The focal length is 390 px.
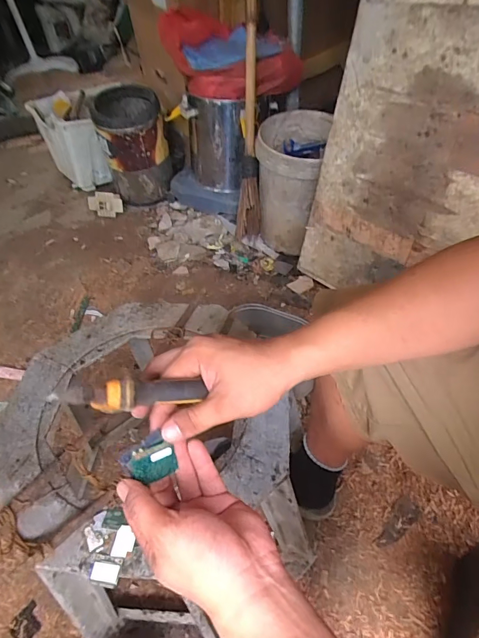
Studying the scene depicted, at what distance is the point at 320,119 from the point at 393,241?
0.584m

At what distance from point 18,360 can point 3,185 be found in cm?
107.8

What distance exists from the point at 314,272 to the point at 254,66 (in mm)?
645

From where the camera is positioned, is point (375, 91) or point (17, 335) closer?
point (375, 91)

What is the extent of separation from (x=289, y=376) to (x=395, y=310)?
99mm

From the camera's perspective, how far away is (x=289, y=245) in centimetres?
139.3

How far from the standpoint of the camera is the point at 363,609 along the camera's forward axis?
0.663 m

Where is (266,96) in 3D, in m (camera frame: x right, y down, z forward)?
(0.091, -0.741, 1.299)

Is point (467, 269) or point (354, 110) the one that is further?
point (354, 110)

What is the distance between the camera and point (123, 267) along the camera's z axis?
4.336 ft

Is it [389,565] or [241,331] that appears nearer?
[241,331]

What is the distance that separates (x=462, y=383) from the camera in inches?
14.53

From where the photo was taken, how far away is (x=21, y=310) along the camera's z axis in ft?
4.012

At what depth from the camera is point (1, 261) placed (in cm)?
138.7

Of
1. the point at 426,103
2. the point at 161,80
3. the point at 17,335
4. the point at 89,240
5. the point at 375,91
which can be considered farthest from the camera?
the point at 161,80

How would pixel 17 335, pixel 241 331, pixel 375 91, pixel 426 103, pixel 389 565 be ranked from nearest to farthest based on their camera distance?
1. pixel 241 331
2. pixel 389 565
3. pixel 426 103
4. pixel 375 91
5. pixel 17 335

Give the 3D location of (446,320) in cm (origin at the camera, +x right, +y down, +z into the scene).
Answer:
(16.6, 0.1, 31.2)

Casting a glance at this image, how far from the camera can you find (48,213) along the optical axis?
160.6 cm

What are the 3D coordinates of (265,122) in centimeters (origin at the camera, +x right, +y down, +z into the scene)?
(8.8, -65.6, 129.8)

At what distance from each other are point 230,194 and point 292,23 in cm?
63.2

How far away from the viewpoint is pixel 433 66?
0.780m

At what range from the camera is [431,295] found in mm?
308

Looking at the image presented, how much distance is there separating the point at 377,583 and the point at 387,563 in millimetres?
38
